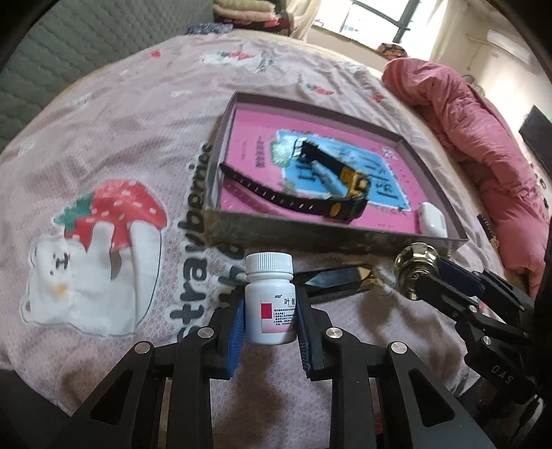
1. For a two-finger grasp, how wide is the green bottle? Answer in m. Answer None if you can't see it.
None
